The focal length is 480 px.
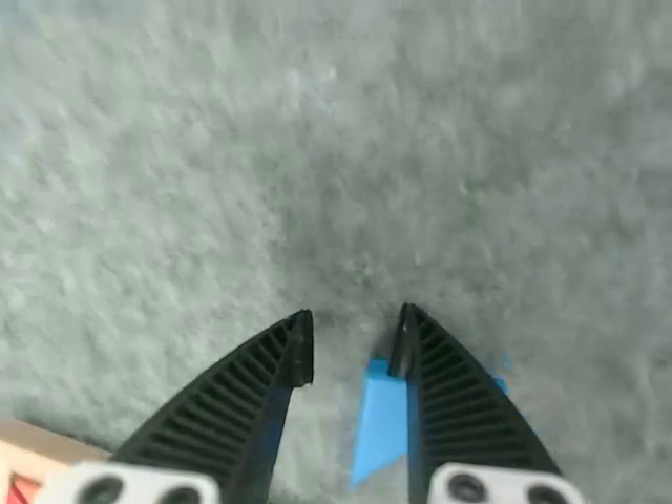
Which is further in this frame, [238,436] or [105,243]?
[105,243]

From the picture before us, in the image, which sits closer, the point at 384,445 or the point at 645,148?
the point at 645,148

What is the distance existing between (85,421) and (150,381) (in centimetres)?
2.9

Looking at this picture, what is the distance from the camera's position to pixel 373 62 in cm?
10.8

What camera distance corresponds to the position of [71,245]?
132mm

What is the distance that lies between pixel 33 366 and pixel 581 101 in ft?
0.55

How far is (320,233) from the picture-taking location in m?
0.12

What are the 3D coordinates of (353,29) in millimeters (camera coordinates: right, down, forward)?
(5, -48, 106)

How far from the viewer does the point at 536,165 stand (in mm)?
108

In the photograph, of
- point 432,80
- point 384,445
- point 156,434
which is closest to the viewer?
point 156,434

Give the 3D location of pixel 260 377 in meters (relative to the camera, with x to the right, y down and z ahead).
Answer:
(-0.015, 0.028, 0.102)

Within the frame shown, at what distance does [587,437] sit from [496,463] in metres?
0.06

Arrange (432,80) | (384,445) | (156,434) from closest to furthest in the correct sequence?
(156,434) → (432,80) → (384,445)

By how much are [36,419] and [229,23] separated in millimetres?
134

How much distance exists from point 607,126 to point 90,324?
143 mm

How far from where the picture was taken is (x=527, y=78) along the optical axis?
10.4 cm

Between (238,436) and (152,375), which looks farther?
(152,375)

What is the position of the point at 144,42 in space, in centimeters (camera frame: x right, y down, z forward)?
(-4.4, -4.8, 11.4)

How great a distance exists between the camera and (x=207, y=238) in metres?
0.12

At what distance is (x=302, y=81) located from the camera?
11.1 centimetres

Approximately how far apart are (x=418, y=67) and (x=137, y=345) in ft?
0.35

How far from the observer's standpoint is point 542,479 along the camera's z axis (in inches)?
2.98

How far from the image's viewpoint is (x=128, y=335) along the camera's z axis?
138mm
